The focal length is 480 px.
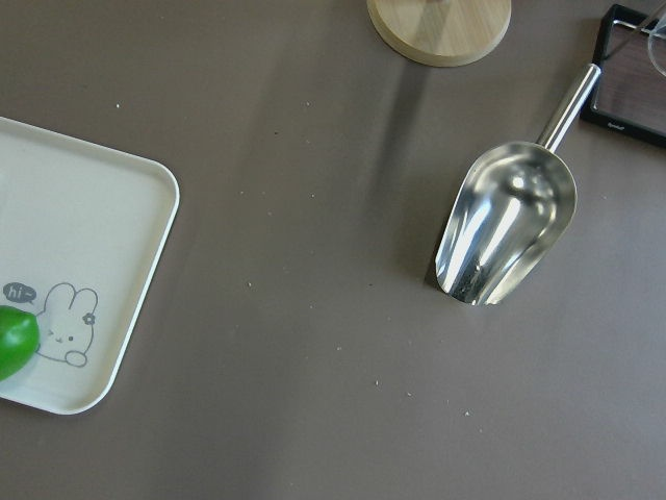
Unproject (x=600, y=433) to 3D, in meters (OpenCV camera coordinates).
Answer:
(0.231, 0.161, 0.416)

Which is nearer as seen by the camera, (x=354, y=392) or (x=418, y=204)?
(x=354, y=392)

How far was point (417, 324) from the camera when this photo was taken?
42.6 centimetres

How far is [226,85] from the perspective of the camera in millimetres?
464

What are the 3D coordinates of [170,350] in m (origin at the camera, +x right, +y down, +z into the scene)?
(-0.138, 0.086, 0.406)

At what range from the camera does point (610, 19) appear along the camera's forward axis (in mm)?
501

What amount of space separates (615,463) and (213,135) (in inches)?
18.09

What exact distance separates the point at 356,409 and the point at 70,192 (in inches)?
12.43

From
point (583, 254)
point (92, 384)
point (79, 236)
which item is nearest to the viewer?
point (92, 384)

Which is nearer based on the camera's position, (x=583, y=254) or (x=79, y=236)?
(x=79, y=236)

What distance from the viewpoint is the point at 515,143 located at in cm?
42.1

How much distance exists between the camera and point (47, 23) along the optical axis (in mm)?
466

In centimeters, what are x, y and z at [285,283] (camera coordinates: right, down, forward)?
(-4.3, 3.1, 42.5)

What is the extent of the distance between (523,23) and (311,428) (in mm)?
454

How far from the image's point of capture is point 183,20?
0.477 m

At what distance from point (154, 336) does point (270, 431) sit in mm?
126

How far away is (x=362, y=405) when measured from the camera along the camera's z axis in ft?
1.335

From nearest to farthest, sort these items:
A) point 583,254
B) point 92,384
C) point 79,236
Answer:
point 92,384
point 79,236
point 583,254

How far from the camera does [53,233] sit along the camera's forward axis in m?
0.419

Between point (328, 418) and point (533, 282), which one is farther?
point (533, 282)

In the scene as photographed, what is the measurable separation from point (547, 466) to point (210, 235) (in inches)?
13.84

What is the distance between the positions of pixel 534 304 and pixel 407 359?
12.8 cm

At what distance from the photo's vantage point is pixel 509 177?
0.432m
